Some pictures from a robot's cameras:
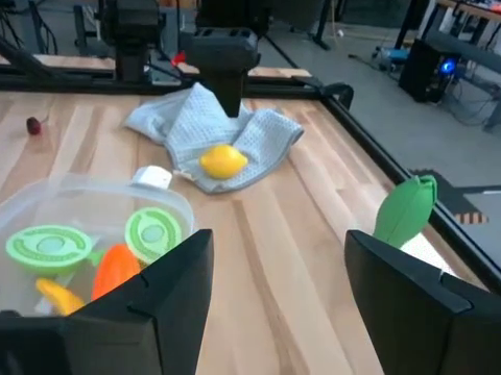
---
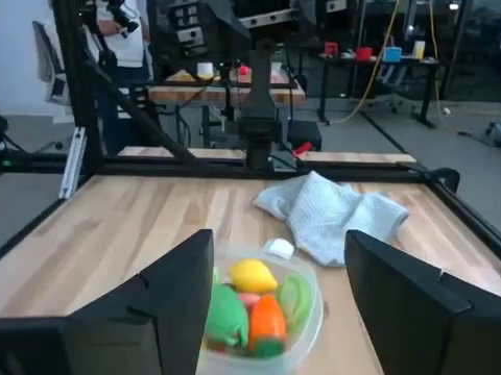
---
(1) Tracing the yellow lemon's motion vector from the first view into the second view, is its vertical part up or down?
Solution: down
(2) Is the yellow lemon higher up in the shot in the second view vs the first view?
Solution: no
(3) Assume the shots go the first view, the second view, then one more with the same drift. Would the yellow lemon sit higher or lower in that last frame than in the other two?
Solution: lower
